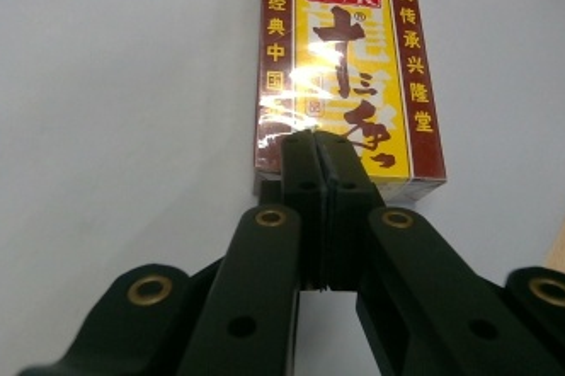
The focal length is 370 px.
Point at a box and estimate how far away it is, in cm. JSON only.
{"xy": [344, 77], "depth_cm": 11.3}
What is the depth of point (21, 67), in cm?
13.3
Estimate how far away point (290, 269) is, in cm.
6.0
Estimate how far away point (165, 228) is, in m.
0.118
